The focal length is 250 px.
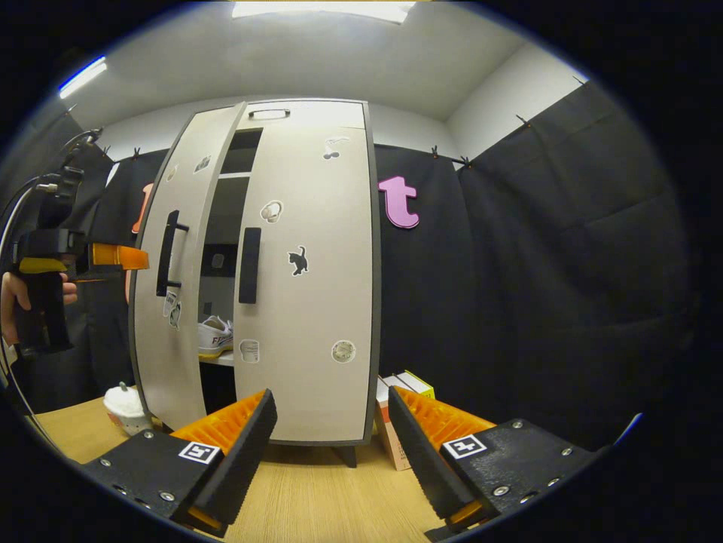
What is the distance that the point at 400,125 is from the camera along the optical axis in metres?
1.716

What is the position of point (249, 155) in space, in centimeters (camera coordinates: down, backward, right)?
(-41.5, -60.8, -33.2)

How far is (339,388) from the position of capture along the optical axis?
0.410 metres

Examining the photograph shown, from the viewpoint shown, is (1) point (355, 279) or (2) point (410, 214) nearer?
(1) point (355, 279)

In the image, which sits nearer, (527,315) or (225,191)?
(225,191)

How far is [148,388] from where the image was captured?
0.300 metres

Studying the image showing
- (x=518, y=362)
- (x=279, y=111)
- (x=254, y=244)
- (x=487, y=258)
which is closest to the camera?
(x=254, y=244)

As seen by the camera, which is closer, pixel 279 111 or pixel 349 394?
pixel 349 394

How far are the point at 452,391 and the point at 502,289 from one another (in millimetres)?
532

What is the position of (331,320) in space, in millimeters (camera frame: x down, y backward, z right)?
(101, -430, -53)

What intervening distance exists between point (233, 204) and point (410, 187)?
80.8cm

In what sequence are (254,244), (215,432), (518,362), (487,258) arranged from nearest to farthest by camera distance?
1. (215,432)
2. (254,244)
3. (518,362)
4. (487,258)

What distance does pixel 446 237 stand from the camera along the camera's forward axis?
41.19 inches

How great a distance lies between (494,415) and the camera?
0.686 meters

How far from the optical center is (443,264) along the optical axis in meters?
1.013

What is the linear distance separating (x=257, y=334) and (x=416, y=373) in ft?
2.405

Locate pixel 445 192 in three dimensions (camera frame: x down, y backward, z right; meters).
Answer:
(-0.447, -1.109, 0.435)

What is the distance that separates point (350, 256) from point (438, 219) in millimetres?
763

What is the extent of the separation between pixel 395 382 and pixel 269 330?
0.332 meters

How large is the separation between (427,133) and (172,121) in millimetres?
2178

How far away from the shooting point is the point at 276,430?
0.370 meters

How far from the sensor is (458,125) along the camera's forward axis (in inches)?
67.96

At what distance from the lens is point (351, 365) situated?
0.423 metres
